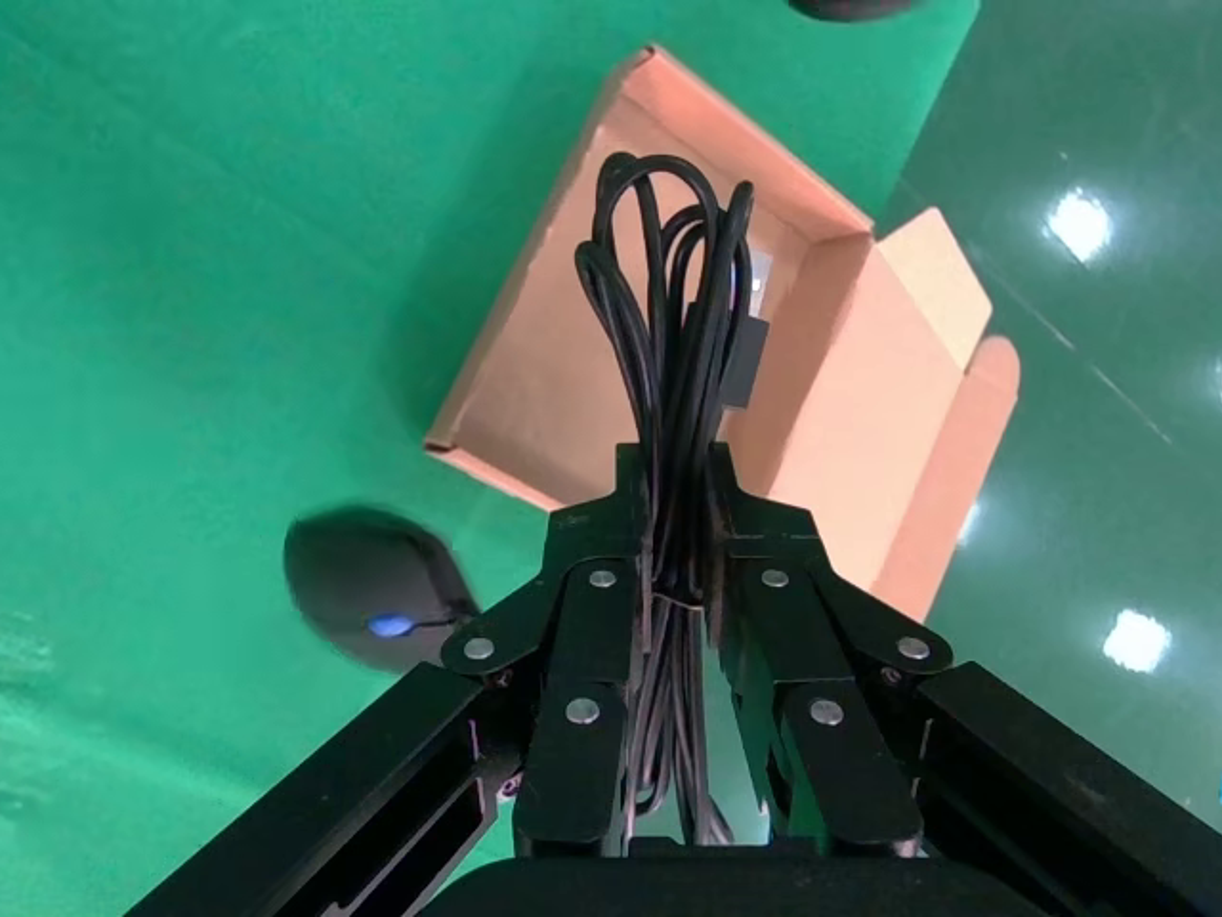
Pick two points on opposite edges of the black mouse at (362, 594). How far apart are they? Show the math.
True size: about 7.1 cm
Opposite edges: (327, 637), (419, 527)
Size in the image = sqrt((419 - 327)^2 + (637 - 527)^2) = 143 px
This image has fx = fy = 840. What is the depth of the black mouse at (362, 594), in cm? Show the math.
Depth = focal length * true size / size in the image = 840 * 7.1 / 143 = 41.7 cm
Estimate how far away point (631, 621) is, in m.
0.106
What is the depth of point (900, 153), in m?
0.551
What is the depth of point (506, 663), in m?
0.100
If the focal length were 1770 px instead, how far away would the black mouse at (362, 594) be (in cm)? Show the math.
Depth = focal length * true size / size in the image = 1770 * 7.1 / 143 = 87.9 cm
